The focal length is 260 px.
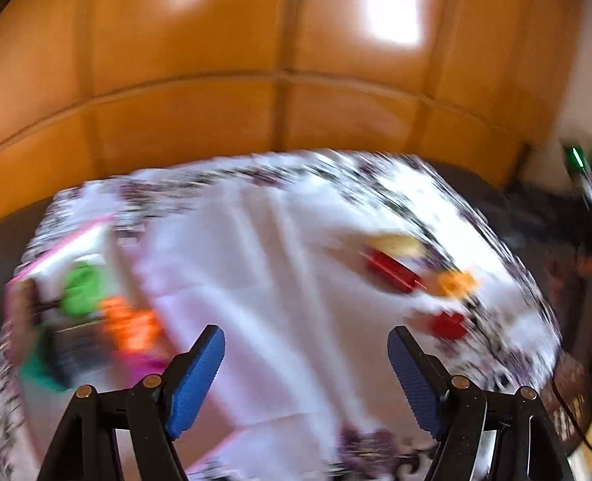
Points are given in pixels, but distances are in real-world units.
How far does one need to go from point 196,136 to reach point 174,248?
0.284m

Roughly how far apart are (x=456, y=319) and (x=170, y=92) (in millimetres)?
564

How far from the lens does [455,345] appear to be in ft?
0.760

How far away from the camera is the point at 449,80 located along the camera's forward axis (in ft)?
1.716

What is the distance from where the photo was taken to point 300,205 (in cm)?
38.1

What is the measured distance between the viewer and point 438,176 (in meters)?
0.552

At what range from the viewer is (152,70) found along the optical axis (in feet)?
1.099

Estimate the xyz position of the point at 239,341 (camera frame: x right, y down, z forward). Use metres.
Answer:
(-0.052, 0.089, 0.215)

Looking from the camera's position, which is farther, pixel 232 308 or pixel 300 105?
pixel 300 105

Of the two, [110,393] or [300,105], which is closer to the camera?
[110,393]

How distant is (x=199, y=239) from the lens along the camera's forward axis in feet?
0.997

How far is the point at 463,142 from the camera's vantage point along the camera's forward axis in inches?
27.48

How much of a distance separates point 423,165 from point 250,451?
2.160 feet

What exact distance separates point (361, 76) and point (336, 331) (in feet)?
1.697

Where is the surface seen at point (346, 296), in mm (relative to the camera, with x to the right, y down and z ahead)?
(54, 60, 272)

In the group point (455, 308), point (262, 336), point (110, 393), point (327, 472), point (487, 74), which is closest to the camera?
point (110, 393)

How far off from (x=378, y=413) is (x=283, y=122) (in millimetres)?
523

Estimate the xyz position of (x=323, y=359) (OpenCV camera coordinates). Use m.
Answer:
(0.024, 0.106, 0.214)

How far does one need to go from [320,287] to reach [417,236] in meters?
0.194

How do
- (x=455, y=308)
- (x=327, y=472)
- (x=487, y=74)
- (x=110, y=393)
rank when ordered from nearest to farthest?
(x=110, y=393) < (x=327, y=472) < (x=455, y=308) < (x=487, y=74)

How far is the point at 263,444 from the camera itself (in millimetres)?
151

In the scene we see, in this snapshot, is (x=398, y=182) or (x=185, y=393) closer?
(x=185, y=393)

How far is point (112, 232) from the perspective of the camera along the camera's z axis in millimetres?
285
